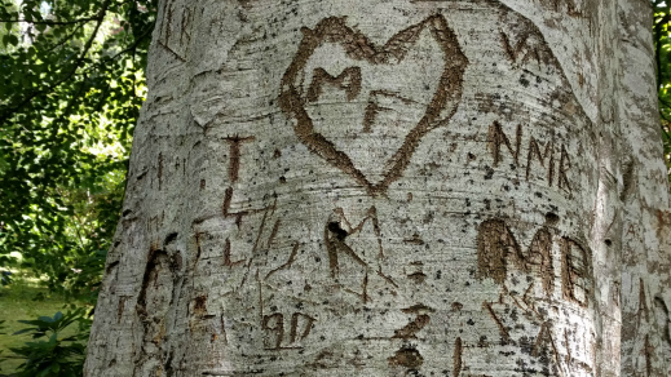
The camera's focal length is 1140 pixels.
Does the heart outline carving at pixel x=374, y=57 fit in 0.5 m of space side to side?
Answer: yep
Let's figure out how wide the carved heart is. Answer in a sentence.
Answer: In reality, the carved heart is 0.27 m wide.
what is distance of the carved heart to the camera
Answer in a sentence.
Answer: The carved heart appears at a camera distance of 1.66 m.
